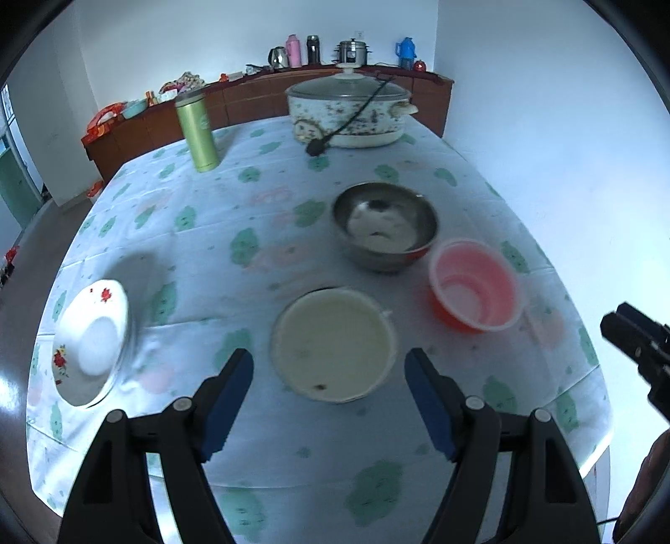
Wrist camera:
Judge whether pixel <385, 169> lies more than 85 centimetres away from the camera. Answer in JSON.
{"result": false}
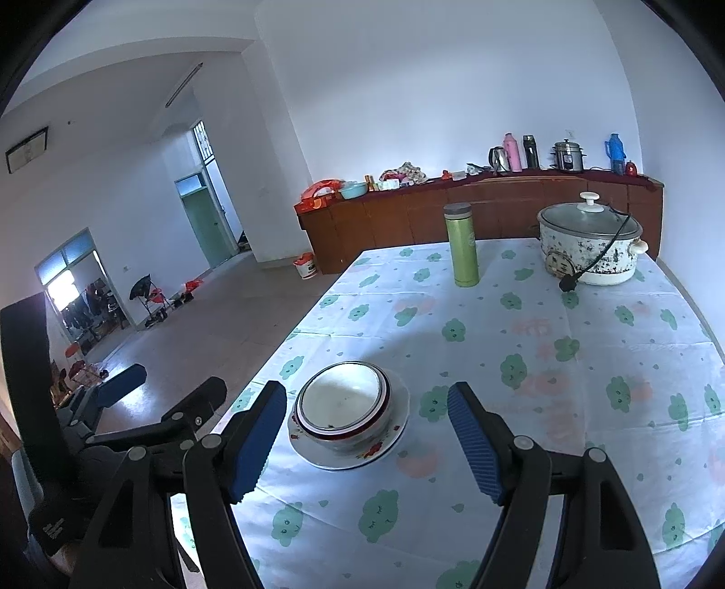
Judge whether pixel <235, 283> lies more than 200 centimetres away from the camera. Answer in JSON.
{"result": true}
